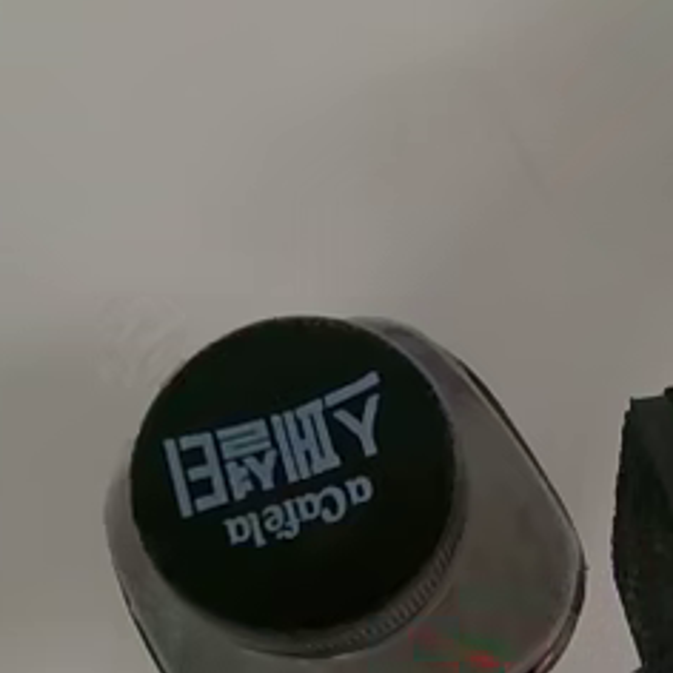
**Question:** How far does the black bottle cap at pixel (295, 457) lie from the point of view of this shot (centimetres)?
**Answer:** 13.0

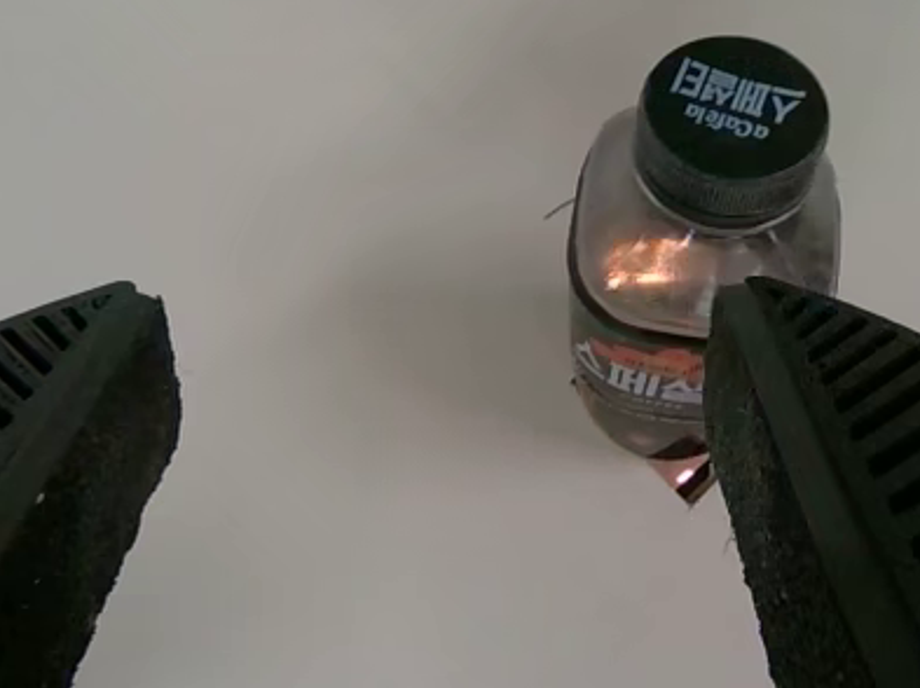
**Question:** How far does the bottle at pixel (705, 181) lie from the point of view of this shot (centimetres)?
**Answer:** 18.4

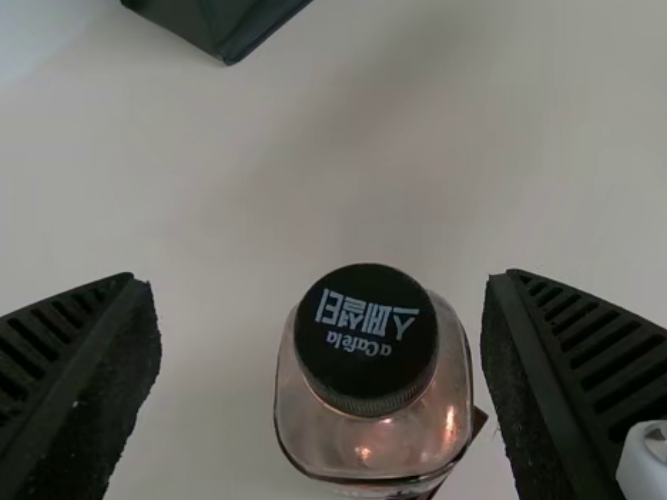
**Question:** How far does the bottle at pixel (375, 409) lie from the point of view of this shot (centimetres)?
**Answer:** 14.5

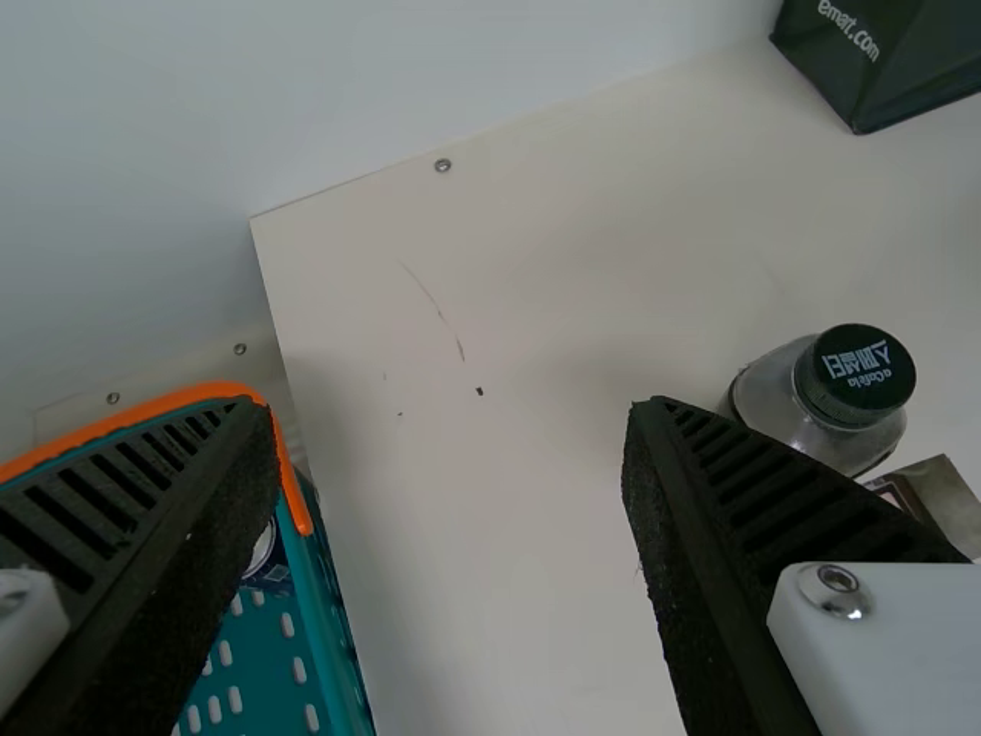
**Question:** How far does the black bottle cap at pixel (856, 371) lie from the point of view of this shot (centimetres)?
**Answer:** 23.0

